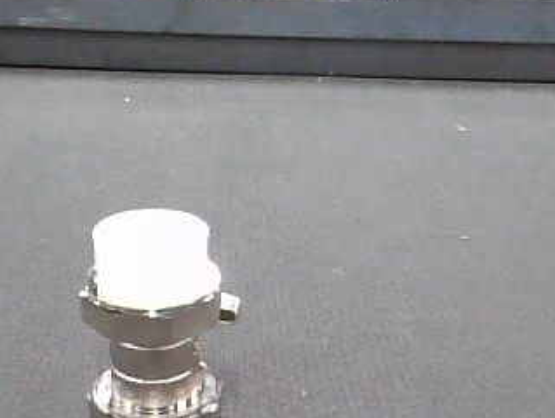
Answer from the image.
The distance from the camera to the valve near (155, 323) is 11.1 inches.
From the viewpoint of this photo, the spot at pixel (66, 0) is 34.9 inches away.
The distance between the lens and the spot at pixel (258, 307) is 18.0 inches.
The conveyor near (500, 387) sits 15.6 inches from the camera.
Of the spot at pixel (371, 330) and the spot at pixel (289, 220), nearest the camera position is the spot at pixel (371, 330).
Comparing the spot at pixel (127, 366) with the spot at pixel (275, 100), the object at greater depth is the spot at pixel (275, 100).
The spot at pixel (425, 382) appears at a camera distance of 15.7 inches.
